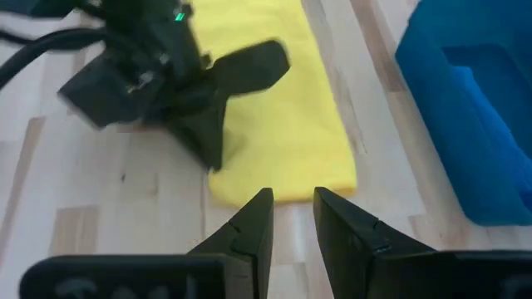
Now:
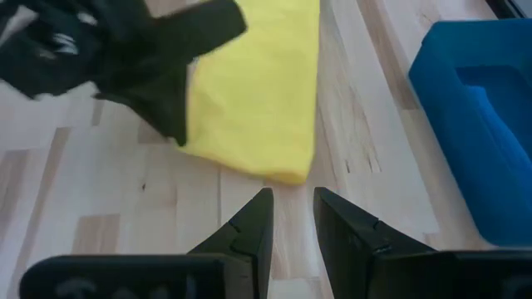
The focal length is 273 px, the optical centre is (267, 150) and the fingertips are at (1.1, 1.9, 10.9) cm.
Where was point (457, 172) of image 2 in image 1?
[443, 153]
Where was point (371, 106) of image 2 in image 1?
[357, 88]
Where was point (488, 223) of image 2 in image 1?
[473, 205]
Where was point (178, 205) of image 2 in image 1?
[159, 195]
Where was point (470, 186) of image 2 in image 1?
[456, 168]
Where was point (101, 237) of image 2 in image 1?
[81, 228]
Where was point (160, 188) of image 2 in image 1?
[140, 178]
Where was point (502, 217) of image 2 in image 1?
[487, 198]
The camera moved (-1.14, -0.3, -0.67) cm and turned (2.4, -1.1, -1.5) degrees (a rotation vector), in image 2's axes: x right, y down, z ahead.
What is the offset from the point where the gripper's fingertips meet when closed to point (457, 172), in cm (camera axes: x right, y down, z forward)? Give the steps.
Match in image 1: (443, 153)
Lens distortion: small
Without the rotation = (443, 153) rotated by (-2.4, 1.1, 1.5) degrees = (451, 169)
Disparity in x = 451 - 457 = -6 px, too small to triangulate
Depth by eye ~ 29.3 cm
Right of the camera ~ 20.7 cm
Down from the camera ~ 2.4 cm
From the fingertips = (right, down, depth) - fingertips = (20.7, 2.4, 29.3) - (1.1, 1.9, 10.9) = (19.6, 0.5, 18.4) cm
Is that point where the fingertips would close? no
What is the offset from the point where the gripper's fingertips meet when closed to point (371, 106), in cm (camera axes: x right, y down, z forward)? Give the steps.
Match in image 1: (357, 88)
Lens distortion: small
Without the rotation = (357, 88) rotated by (-2.4, 1.1, 1.5) degrees = (364, 102)
Disparity in x = 364 - 371 = -7 px, too small to triangulate
Depth by eye ~ 33.6 cm
Right of the camera = (x - centre x) * depth / focal length = (371 - 267) * 33.6 / 273 = 12.8 cm
Down from the camera = (y - centre y) * depth / focal length = (106 - 150) * 33.6 / 273 = -5.4 cm
From the fingertips = (right, down, depth) - fingertips = (12.8, -5.4, 33.6) - (1.1, 1.9, 10.9) = (11.7, -7.3, 22.7) cm
Is that point where the fingertips would close? no
